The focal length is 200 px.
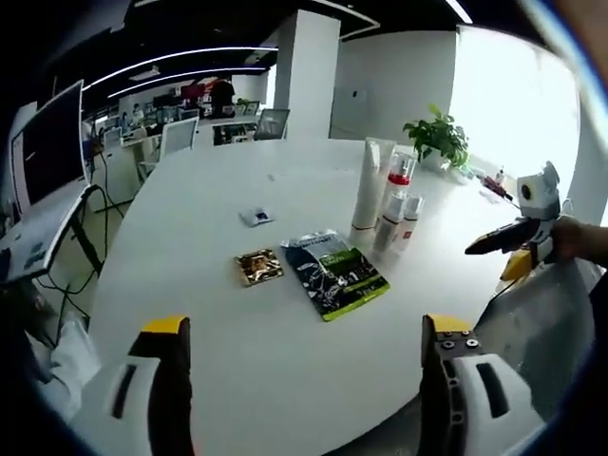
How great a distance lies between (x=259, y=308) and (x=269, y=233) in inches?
6.13

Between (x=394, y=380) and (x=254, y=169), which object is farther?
(x=254, y=169)

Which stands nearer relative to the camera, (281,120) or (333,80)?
(281,120)

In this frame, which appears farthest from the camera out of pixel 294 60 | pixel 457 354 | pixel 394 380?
pixel 294 60

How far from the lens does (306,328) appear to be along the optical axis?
0.218 metres

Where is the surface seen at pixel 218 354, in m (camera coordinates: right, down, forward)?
(-0.101, 0.142, 0.176)

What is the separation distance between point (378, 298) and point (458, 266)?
21.1cm

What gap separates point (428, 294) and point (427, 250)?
0.392 feet

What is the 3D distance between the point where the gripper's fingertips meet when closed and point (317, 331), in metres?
0.117

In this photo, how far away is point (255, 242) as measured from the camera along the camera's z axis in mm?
337

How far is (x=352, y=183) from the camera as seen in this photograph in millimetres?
584

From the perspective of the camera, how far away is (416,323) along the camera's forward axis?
0.725 feet

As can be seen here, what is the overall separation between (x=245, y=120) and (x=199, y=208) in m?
2.415

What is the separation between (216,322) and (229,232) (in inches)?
7.25

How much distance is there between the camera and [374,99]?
2591 mm

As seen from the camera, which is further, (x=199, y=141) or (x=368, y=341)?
(x=199, y=141)

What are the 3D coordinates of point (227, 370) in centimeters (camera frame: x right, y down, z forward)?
(-8.6, 15.3, 16.2)

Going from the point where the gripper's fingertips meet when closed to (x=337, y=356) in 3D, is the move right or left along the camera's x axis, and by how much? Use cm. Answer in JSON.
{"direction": "right", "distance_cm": 3.6}

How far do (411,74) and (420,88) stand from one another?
273 millimetres

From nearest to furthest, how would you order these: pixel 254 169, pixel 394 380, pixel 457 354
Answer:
pixel 457 354 → pixel 394 380 → pixel 254 169

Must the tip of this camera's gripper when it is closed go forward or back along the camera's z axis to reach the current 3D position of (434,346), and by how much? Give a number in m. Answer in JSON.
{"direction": "back", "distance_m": 0.062}

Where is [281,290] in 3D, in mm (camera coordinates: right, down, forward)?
(-36, 84, 262)

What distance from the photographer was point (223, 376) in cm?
15.5

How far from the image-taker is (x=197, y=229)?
1.163 feet

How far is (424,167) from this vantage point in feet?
3.000

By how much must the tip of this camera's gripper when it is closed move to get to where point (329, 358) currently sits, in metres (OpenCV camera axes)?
(0.026, 0.093, 0.062)

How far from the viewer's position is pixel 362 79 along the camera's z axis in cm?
262.0
